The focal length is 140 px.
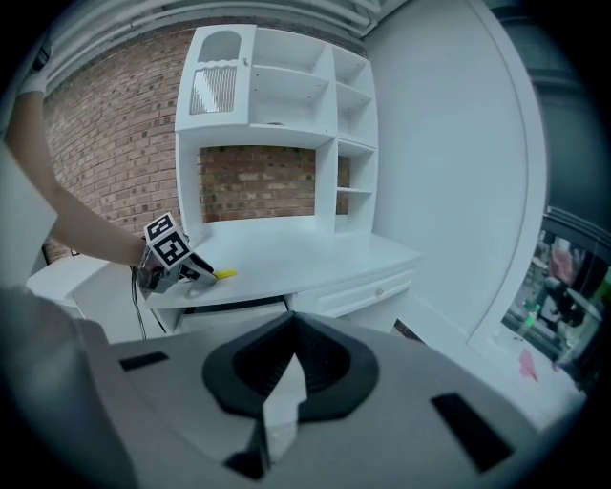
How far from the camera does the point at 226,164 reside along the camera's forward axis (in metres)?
0.71

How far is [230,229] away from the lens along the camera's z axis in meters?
0.77

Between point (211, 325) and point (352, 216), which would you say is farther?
point (352, 216)

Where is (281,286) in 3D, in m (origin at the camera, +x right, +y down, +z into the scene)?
(-0.048, 0.103, 0.340)

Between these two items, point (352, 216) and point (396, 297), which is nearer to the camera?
point (396, 297)

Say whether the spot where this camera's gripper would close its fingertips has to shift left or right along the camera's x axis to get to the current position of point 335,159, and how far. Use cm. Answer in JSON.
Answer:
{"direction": "right", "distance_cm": 17.2}

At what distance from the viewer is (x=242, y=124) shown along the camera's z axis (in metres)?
0.44

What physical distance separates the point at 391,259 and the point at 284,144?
775mm

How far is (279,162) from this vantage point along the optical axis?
0.81m

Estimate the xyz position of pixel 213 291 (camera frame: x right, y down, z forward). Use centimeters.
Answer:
(-20.9, 11.5, 30.5)

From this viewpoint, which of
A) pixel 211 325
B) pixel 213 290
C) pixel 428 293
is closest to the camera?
pixel 213 290

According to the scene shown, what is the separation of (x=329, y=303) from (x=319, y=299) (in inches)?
1.69

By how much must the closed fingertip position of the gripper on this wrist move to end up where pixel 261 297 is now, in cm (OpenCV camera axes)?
(-8.5, 7.2, 20.9)

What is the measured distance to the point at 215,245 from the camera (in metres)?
0.59

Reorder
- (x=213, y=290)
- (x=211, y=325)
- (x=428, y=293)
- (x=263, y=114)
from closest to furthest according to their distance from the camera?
(x=213, y=290), (x=211, y=325), (x=263, y=114), (x=428, y=293)

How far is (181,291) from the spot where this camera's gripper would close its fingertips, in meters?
0.35

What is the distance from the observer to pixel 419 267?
0.77m

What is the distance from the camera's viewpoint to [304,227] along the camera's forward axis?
0.90m

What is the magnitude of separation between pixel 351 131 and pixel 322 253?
2.743ft

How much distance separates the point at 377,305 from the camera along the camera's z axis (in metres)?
0.74

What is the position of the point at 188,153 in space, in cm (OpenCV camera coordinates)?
(-52.1, -41.9, 50.1)

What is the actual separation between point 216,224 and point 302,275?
629mm

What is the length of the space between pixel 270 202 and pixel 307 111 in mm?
617

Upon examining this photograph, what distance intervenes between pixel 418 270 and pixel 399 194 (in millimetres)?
525

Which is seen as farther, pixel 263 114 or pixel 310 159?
pixel 310 159

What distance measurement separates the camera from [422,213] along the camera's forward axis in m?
0.71

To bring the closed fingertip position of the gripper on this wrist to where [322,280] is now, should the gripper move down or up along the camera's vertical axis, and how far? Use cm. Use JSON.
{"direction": "down", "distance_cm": 4.3}
